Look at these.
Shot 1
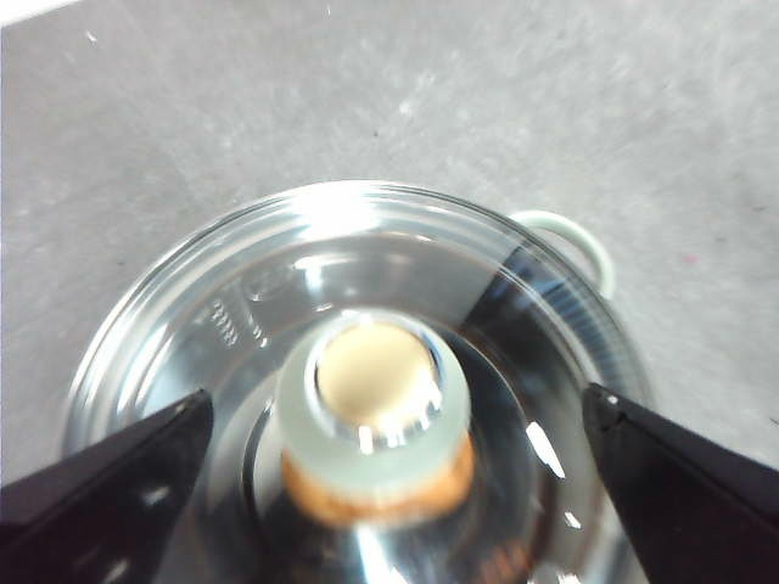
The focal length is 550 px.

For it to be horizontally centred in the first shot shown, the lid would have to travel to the right.
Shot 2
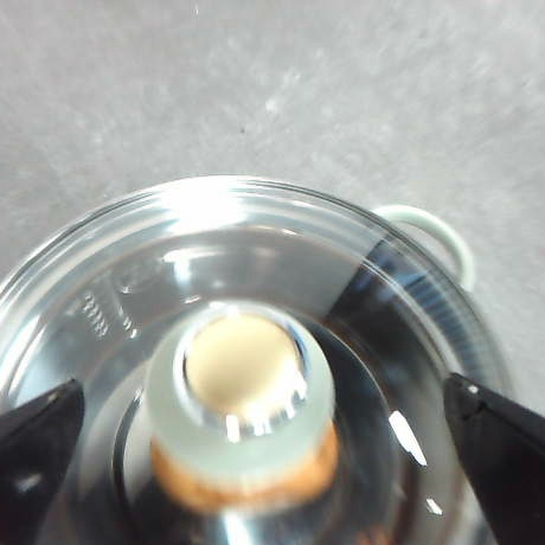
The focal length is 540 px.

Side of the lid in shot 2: left.
